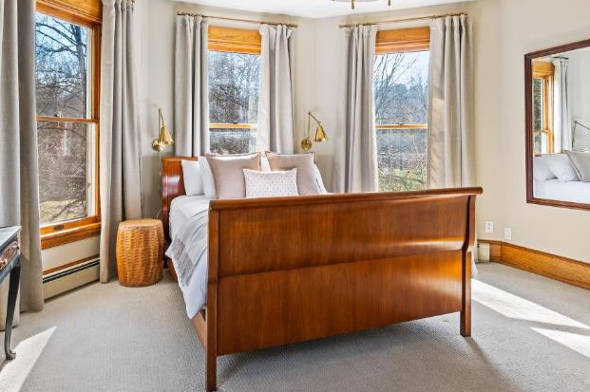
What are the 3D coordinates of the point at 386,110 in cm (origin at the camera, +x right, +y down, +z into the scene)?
(101, -97, 472)

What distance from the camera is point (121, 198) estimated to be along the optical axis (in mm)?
3752

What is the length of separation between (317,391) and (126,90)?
9.65 feet

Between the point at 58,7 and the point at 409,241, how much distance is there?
123 inches

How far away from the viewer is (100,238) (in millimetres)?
3720

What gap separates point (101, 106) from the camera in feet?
11.5

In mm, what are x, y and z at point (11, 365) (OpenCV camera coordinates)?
(-1482, 881, 2243)

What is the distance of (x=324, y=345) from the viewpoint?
2557 millimetres

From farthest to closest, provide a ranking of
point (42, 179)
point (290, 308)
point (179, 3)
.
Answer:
1. point (179, 3)
2. point (42, 179)
3. point (290, 308)

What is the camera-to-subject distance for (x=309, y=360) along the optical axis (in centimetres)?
237

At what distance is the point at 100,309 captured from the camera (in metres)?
3.06

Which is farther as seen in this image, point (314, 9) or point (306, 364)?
point (314, 9)

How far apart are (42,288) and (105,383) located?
1.32 m

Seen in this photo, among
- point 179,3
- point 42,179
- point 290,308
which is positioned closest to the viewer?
point 290,308

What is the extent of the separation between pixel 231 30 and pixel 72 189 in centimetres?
227

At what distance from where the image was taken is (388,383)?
2.15 metres

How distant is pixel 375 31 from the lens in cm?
456

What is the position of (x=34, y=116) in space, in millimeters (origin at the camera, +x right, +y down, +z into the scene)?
(-1792, -553, 2827)

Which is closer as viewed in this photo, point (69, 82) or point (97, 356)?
point (97, 356)

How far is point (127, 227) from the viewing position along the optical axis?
353cm

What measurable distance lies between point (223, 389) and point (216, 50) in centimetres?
345

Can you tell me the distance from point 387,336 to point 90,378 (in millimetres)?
1659

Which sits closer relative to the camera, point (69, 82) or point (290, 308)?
point (290, 308)
